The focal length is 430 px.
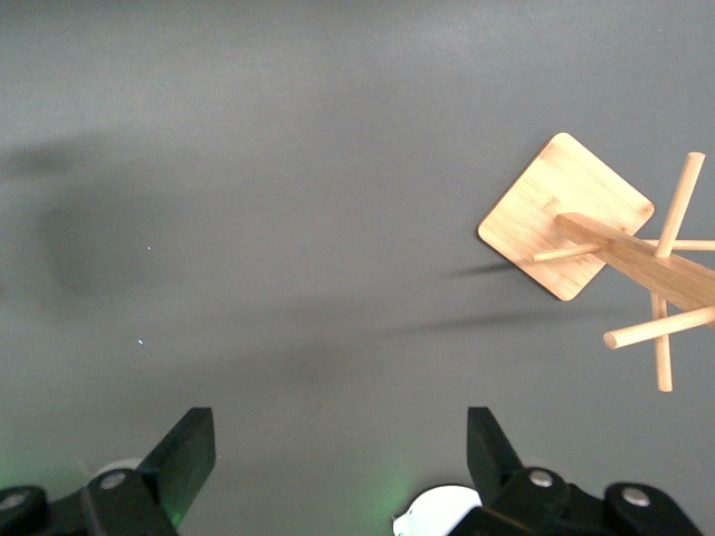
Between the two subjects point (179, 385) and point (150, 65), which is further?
point (179, 385)

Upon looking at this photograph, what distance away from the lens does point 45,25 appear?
21.18 inches

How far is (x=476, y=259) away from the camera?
1.883 feet

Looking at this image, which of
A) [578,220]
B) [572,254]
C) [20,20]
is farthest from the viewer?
[20,20]

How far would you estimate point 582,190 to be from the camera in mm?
530

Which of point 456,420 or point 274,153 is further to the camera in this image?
point 456,420

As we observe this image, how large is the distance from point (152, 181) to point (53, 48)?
199 mm

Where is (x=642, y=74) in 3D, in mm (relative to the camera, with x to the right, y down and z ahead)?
(327, -227, 497)

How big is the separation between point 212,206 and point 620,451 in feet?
2.25

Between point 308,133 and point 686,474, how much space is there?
28.77 inches

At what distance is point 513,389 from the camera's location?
0.62m

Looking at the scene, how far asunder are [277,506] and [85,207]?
55.5cm

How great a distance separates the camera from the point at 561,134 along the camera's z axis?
51.5 centimetres

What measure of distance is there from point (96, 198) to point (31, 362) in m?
0.30

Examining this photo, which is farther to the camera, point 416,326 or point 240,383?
point 240,383

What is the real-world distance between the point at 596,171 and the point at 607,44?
0.14 metres

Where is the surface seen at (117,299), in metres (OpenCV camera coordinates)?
(-0.359, 0.045, 0.635)

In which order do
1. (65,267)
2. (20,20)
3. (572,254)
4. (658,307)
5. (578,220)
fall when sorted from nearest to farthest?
(658,307) → (572,254) → (578,220) → (20,20) → (65,267)

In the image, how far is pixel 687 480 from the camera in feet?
2.10

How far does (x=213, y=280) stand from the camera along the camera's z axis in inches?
24.16

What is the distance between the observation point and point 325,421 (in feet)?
2.17

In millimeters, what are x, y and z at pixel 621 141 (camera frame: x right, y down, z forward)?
(316, -156, 519)

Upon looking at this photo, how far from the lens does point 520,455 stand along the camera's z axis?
650 millimetres
